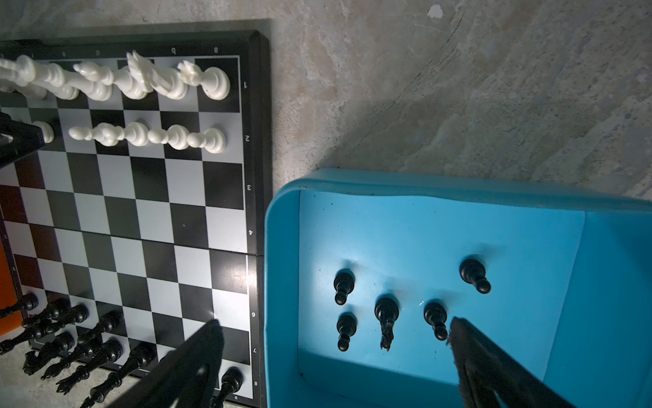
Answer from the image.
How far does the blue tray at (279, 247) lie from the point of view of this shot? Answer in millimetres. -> 137
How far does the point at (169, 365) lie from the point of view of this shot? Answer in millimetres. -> 67
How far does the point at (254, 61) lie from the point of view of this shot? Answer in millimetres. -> 147
